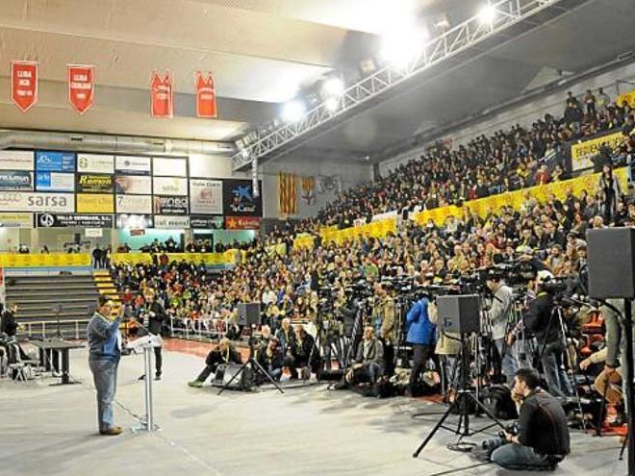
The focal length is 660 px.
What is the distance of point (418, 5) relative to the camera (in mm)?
16426

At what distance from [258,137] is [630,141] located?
16352 millimetres

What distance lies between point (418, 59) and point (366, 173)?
48.7 ft

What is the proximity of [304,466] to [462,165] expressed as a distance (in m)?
16.7

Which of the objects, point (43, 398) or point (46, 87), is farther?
point (46, 87)

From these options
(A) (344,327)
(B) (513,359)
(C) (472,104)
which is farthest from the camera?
(C) (472,104)

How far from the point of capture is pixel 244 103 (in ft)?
84.0

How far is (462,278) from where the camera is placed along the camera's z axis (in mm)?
7633

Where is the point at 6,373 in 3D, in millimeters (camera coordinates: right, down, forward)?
(-6041, 2633, 12697)

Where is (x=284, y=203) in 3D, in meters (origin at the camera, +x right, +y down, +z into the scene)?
(-1.58, -1.64, 31.35)

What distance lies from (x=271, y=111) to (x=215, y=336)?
383 inches

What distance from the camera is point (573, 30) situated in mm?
17737

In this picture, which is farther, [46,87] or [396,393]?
[46,87]

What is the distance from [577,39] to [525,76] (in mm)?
3769

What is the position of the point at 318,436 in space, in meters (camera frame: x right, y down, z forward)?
(0.01, 2.04, 6.81)

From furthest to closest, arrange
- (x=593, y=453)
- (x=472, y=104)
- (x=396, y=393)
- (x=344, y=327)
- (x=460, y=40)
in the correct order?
(x=472, y=104), (x=460, y=40), (x=344, y=327), (x=396, y=393), (x=593, y=453)

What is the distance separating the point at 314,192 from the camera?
32.0 meters

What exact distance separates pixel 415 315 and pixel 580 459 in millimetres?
3566

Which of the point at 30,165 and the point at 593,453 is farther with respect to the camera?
the point at 30,165

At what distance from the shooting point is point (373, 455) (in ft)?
19.4

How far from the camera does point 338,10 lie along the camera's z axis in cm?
1595

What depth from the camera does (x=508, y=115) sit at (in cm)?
2308

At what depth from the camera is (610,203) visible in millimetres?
11875
